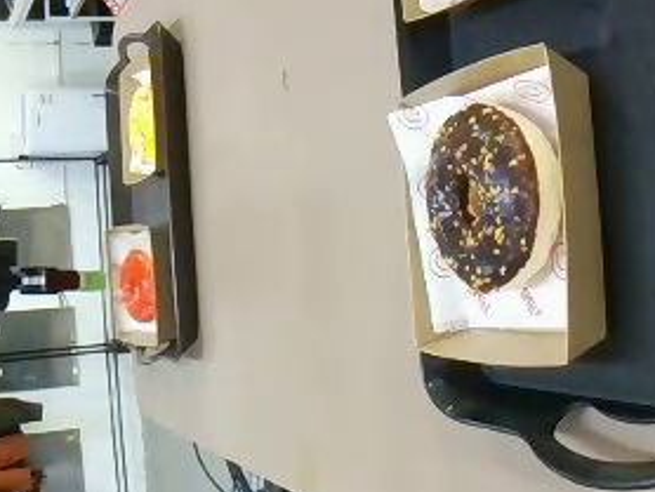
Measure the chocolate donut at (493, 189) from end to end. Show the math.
True span: about 9.0 cm
Opposite edges: (492, 107), (492, 290)
Span in pixels = 290 - 107 = 183 px
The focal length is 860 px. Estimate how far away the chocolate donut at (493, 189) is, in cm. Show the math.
Distance = focal length * true span / span in pixels = 860 * 9.0 / 183 = 42.3 cm
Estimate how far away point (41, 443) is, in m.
4.423
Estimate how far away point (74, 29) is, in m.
4.445
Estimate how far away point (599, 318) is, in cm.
37.7
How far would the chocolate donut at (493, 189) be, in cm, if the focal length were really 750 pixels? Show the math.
Distance = focal length * true span / span in pixels = 750 * 9.0 / 183 = 36.9 cm
